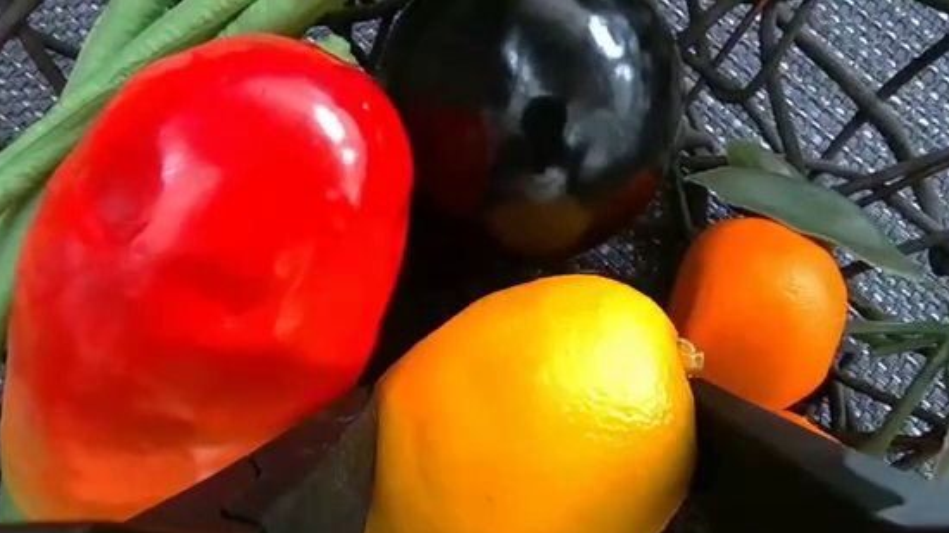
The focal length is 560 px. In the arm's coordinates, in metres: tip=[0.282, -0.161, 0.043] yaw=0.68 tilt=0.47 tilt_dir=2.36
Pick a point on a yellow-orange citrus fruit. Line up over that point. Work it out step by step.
Yellow-orange citrus fruit: at (530, 428)
Spot straight below the gripper: (534, 402)
Offset right in the picture ≈ -0.002 m
Offset up in the picture ≈ -0.002 m
Picture right, in the arm's axes = (cos(yaw), sin(yaw)) = (cos(0.68), sin(0.68)) = (0.778, 0.629)
Picture up, in the arm's axes = (-sin(yaw), cos(yaw)) = (-0.629, 0.778)
Move = offset right × picture right + offset up × picture up = -0.002 × (0.778, 0.629) + (-0.002) × (-0.629, 0.778) = (0.000, -0.003) m
Target = tip + move = (0.282, -0.161) + (0.000, -0.003) = (0.282, -0.164) m
Length of the move = √(0.000² + (-0.003)²) = 0.003 m
Lined up already (within 0.02 m)? 0.003 < 0.02, so yes
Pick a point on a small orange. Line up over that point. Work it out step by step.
Small orange: at (763, 309)
Spot straight below the gripper: (534, 402)
Offset right in the picture ≈ 0.044 m
Offset up in the picture ≈ 0.019 m
Picture right, in the arm's axes = (cos(yaw), sin(yaw)) = (cos(0.68), sin(0.68)) = (0.778, 0.629)
Picture up, in the arm's axes = (-sin(yaw), cos(yaw)) = (-0.629, 0.778)
Move = offset right × picture right + offset up × picture up = 0.044 × (0.778, 0.629) + 0.019 × (-0.629, 0.778) = (0.022, 0.042) m
Target = tip + move = (0.282, -0.161) + (0.022, 0.042) = (0.304, -0.119) m
Length of the move = √(0.022² + 0.042²) = 0.047 m
Lined up already (within 0.02 m)? 0.047 ≥ 0.02, so no
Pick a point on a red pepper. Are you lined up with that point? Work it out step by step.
Red pepper: at (195, 257)
Spot straight below the gripper: (534, 402)
Offset right in the picture ≈ -0.051 m
Offset up in the picture ≈ 0.023 m
Picture right, in the arm's axes = (cos(yaw), sin(yaw)) = (cos(0.68), sin(0.68)) = (0.778, 0.629)
Picture up, in the arm's axes = (-sin(yaw), cos(yaw)) = (-0.629, 0.778)
Move = offset right × picture right + offset up × picture up = -0.051 × (0.778, 0.629) + 0.023 × (-0.629, 0.778) = (-0.054, -0.014) m
Target = tip + move = (0.282, -0.161) + (-0.054, -0.014) = (0.228, -0.175) m
Length of the move = √((-0.054)² + (-0.014)²) = 0.056 m
Lined up (within 0.02 m)? 0.056 ≥ 0.02, so no
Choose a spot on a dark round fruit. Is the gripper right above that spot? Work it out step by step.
Dark round fruit: at (530, 111)
Spot straight below the gripper: (534, 402)
Offset right in the picture ≈ -0.001 m
Offset up in the picture ≈ 0.050 m
Picture right, in the arm's axes = (cos(yaw), sin(yaw)) = (cos(0.68), sin(0.68)) = (0.778, 0.629)
Picture up, in the arm's axes = (-sin(yaw), cos(yaw)) = (-0.629, 0.778)
Move = offset right × picture right + offset up × picture up = -0.001 × (0.778, 0.629) + 0.050 × (-0.629, 0.778) = (-0.032, 0.038) m
Target = tip + move = (0.282, -0.161) + (-0.032, 0.038) = (0.250, -0.123) m
Length of the move = √((-0.032)² + 0.038²) = 0.050 m
Lined up (within 0.02 m)? 0.050 ≥ 0.02, so no
